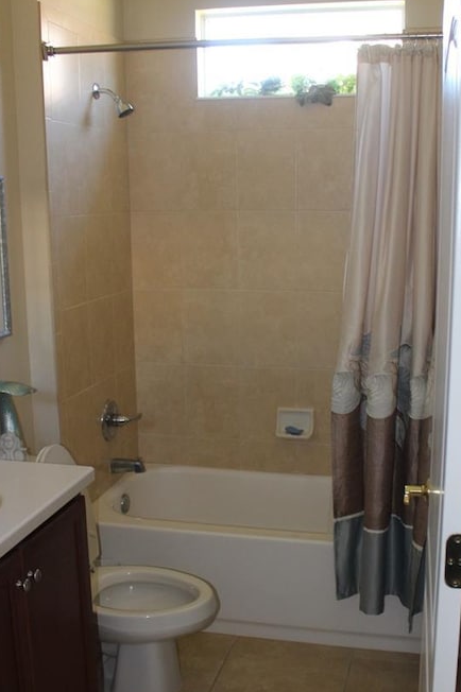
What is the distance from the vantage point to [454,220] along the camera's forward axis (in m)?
1.23

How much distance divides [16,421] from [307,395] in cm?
139

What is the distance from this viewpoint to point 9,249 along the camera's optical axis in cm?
274

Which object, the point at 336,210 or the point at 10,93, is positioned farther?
the point at 336,210

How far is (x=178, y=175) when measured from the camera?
352 centimetres

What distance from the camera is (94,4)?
125 inches

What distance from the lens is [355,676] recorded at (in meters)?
2.78

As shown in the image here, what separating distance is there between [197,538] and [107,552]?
386mm

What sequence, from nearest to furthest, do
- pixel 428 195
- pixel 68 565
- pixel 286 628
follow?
pixel 68 565, pixel 428 195, pixel 286 628

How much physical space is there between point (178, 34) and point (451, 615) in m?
2.79

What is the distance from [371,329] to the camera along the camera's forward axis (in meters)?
2.67

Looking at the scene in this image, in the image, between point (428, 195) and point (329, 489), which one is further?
point (329, 489)

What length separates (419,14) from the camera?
10.4ft

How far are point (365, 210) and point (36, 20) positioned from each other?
47.6 inches

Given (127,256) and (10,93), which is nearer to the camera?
(10,93)

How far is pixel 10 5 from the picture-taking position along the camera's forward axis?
2.72 meters

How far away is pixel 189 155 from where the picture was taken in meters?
3.49

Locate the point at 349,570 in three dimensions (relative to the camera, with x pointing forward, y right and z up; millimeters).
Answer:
(2856, 416, -783)

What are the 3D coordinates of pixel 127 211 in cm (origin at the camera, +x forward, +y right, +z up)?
(359, -43, 57)

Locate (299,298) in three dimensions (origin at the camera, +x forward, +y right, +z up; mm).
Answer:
(3474, 287, 196)

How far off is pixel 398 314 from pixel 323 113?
108 cm

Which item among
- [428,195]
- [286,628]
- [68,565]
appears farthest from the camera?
[286,628]

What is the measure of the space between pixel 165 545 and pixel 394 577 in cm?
85
